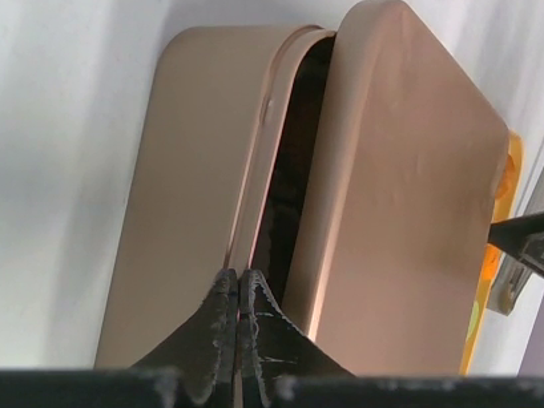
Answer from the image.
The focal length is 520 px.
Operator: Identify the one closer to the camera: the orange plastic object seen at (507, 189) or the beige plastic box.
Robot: The beige plastic box.
